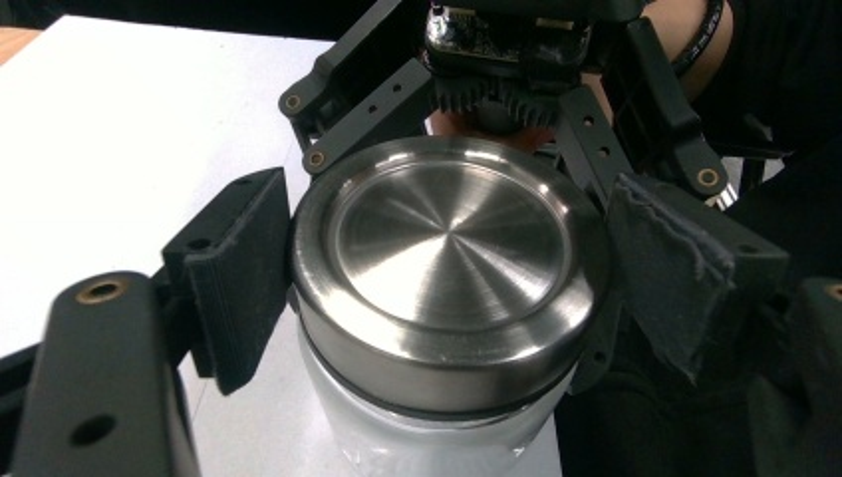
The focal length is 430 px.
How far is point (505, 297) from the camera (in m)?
0.083
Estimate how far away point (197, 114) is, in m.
0.404
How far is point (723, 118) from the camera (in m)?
0.324
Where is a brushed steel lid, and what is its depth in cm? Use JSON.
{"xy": [451, 241], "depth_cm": 9.1}
